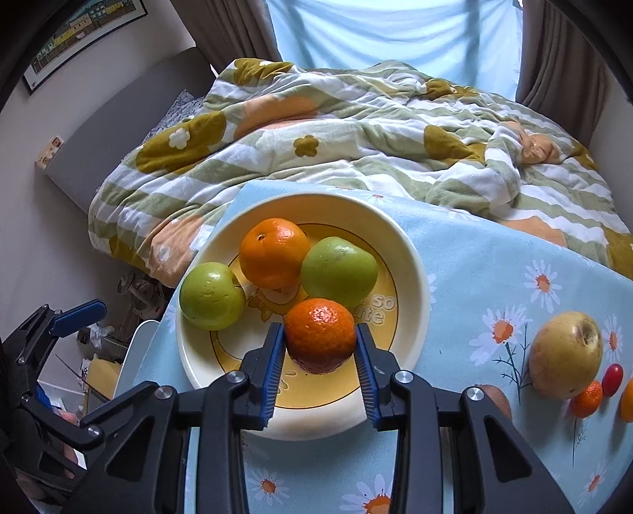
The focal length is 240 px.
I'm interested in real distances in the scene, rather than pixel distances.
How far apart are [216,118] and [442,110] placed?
73.1 centimetres

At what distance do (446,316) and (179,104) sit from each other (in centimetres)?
137.7

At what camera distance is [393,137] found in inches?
20.17

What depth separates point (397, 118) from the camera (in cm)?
53.7

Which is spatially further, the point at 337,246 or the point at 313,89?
the point at 313,89

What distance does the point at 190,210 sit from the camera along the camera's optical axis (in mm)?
587

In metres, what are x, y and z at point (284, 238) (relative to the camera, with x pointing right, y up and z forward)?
(-0.024, 0.023, 0.174)

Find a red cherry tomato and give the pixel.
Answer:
[612,379]

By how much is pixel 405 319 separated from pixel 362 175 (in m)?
0.402

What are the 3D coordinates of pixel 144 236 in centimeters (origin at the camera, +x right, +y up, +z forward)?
(-51.4, 10.0, 58.7)

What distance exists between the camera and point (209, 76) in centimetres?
98.5

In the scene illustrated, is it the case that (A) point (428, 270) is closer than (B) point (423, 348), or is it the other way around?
(B) point (423, 348)

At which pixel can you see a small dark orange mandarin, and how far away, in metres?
(320,335), 0.101 metres

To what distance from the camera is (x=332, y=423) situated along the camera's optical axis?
0.126m

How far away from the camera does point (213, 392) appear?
6.8 centimetres

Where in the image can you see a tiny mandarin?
(586,398)

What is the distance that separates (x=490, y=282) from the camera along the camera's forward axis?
0.173m

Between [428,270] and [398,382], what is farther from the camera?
[428,270]

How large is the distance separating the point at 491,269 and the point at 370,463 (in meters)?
0.190

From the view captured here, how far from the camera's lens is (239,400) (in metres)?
0.071
